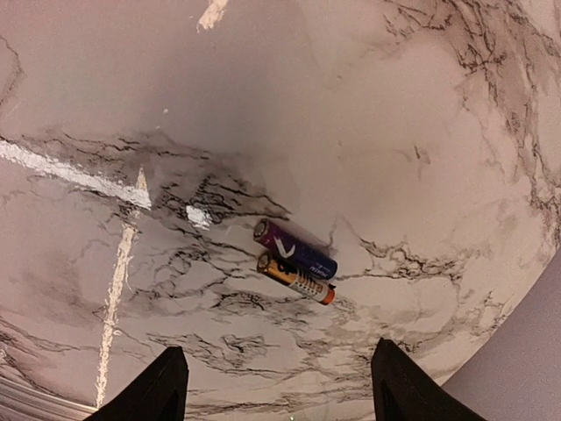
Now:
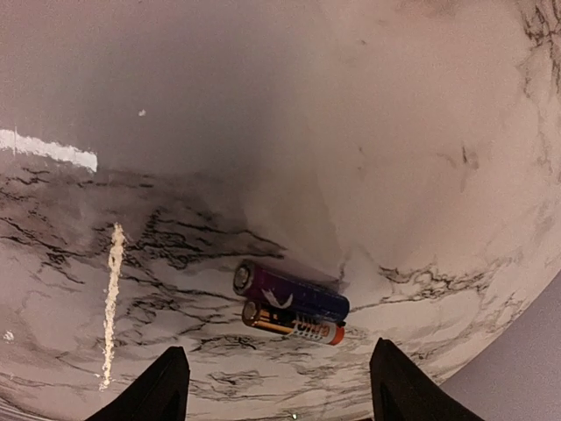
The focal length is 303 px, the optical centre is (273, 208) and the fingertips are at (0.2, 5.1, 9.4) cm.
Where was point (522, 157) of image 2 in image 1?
[471, 157]
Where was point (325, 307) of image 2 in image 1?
[318, 261]
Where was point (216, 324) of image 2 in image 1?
[235, 279]
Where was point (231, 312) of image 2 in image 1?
[248, 267]
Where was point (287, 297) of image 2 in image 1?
[291, 247]
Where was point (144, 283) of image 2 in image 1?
[188, 235]
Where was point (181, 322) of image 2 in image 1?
[209, 274]
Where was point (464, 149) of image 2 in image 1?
[416, 148]
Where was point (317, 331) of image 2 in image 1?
[313, 286]
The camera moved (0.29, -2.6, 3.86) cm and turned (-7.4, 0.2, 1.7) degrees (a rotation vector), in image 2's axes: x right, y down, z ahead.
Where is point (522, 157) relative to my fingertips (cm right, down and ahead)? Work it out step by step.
Match in image 1: (471, 157)
Lens distortion: too large to triangulate
Depth by eye ≈ 9.0 cm
Right of the camera ≈ 9.8 cm
Down from the camera ≈ -2.0 cm
Offset = (right, down, depth) - fingertips = (9.8, -2.0, 9.0) - (0.2, 5.1, 9.4) = (9.6, -7.1, -0.4) cm
Would the fingertips close on that exact spot? no
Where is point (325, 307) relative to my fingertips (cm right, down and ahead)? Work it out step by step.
Match in image 1: (318, 261)
Lens distortion: small
Corrected for the turn = (318, 261) rotated by (7.4, -0.2, -1.7) degrees = (317, 220)
Disparity in y = 220 - 307 = -87 px
Pixels from centre = 220 - 208 = 12 px
Depth = (focal length * move down - pixels from centre * move ahead) / disparity = (303 * (-2.6) - 12 * 3.86) / (-87) = (-787.8 - 46.32) / (-87) = -834.12 / (-87) = 9.6 cm
Right of the camera ≈ 1.7 cm
Down from the camera ≈ 3.3 cm
Offset = (right, down, depth) - fingertips = (1.7, 3.3, 9.6) - (0.2, 5.1, 9.4) = (1.5, -1.8, 0.2) cm
Would the fingertips close on that exact spot? maybe
